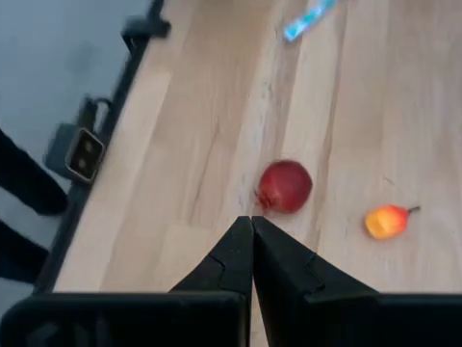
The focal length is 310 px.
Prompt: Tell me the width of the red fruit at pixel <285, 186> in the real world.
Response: Approx. 1.8 inches.

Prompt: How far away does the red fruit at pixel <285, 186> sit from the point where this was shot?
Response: Approx. 10.2 inches.

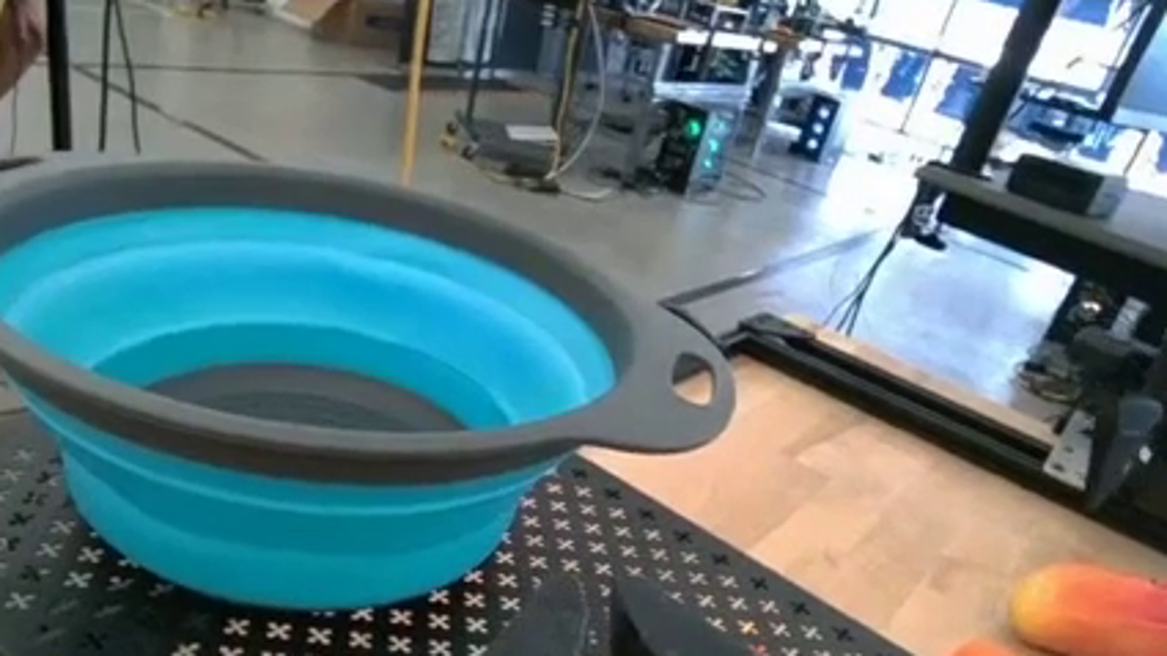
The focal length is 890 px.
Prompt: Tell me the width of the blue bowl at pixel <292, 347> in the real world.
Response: Approx. 6.6 inches.

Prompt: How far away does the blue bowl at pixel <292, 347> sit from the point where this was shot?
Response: Approx. 13.6 inches.

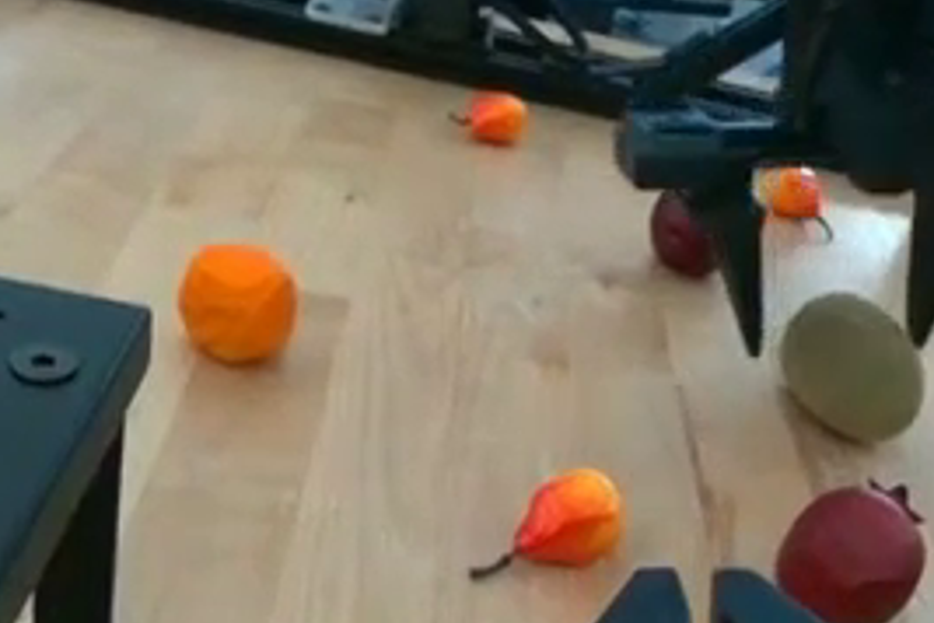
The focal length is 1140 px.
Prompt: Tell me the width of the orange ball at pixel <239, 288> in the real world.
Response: Approx. 1.6 inches.

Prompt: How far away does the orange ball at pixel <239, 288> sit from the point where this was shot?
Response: Approx. 15.8 inches.

